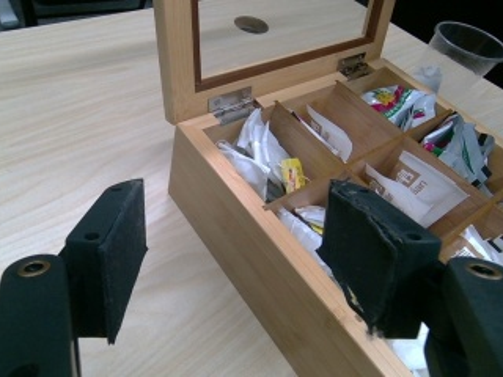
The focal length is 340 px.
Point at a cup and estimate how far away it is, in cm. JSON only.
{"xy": [477, 43], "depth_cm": 34.5}
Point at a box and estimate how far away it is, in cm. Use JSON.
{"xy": [319, 76], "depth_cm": 28.0}
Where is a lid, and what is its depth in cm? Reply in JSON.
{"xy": [260, 46], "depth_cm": 44.5}
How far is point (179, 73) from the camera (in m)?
0.206
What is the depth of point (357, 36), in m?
0.298
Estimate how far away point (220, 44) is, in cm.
43.3
